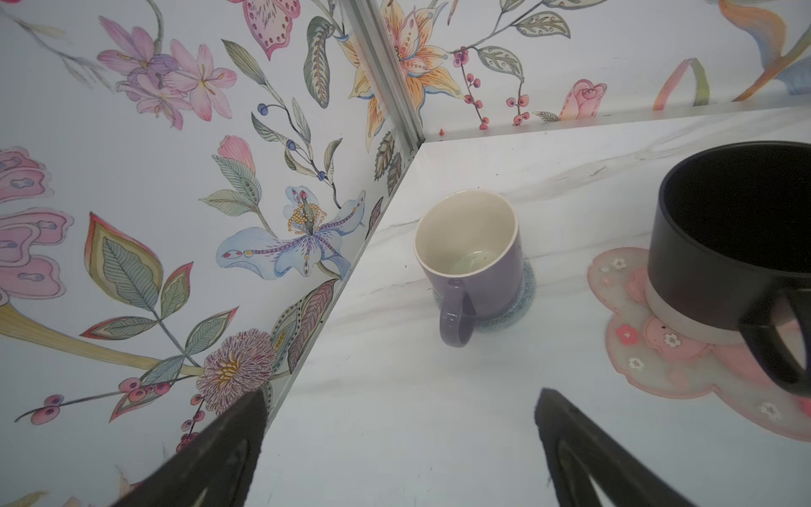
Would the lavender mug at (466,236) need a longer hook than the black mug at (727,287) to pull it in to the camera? yes
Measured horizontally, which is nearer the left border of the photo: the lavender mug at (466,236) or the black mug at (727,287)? the lavender mug
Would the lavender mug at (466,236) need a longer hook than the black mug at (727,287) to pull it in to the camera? yes
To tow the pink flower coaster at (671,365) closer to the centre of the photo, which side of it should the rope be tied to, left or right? left
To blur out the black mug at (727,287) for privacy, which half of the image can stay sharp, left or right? left
